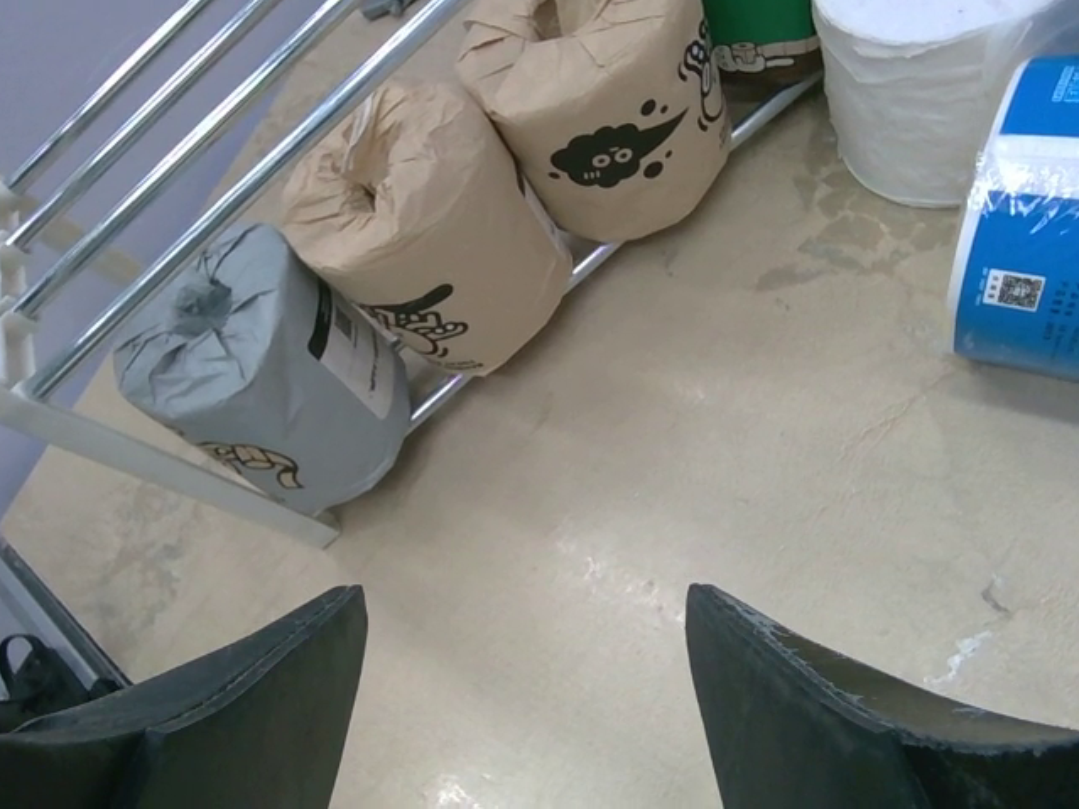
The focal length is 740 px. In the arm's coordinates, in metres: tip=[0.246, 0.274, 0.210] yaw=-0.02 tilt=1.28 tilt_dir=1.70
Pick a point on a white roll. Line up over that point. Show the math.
White roll: pixel (922, 53)
Where the gripper would land: (746, 708)
Offset right in the picture ≈ 0.123 m
Offset up in the picture ≈ 0.206 m
Picture right, in the arm's axes = (cos(yaw), sin(yaw)) = (cos(-0.02), sin(-0.02)) = (1.000, -0.020)
Picture up, in the arm's axes = (-sin(yaw), cos(yaw)) = (0.020, 1.000)
Move = offset right × picture right + offset up × picture up = 0.123 × (1.000, -0.020) + 0.206 × (0.020, 1.000) = (0.127, 0.204) m
Target = tip + move = (0.246, 0.274) + (0.127, 0.204) = (0.373, 0.478) m
Length of the move = √(0.127² + 0.204²) = 0.240 m
Already lined up (within 0.02 m)? 0.240 ≥ 0.02, so no
